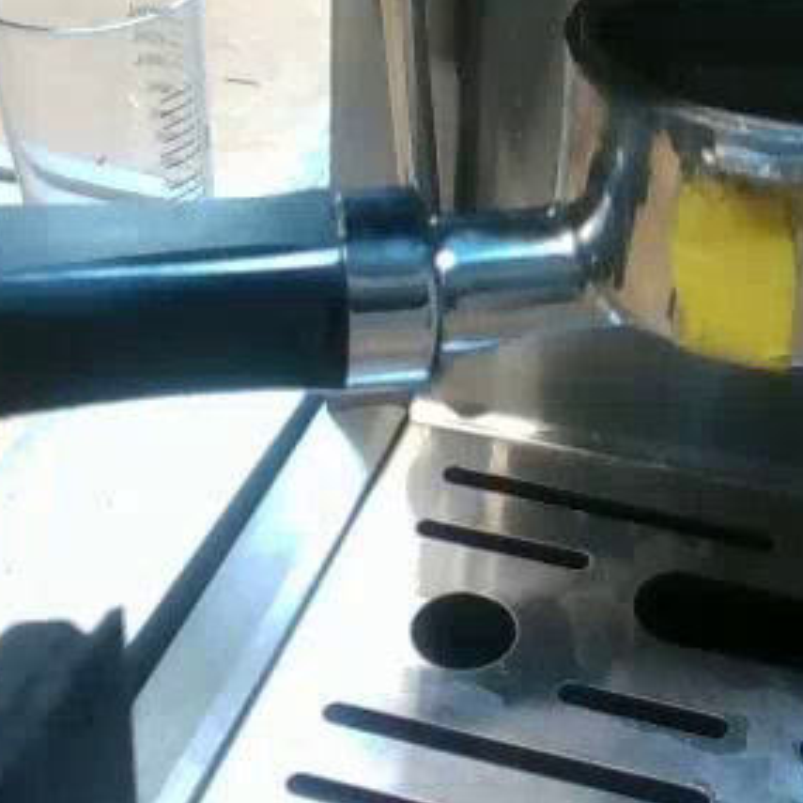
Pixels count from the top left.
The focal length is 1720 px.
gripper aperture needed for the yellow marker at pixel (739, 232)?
0.6in.
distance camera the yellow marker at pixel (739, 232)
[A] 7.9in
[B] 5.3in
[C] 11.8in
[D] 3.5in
[A] 7.9in
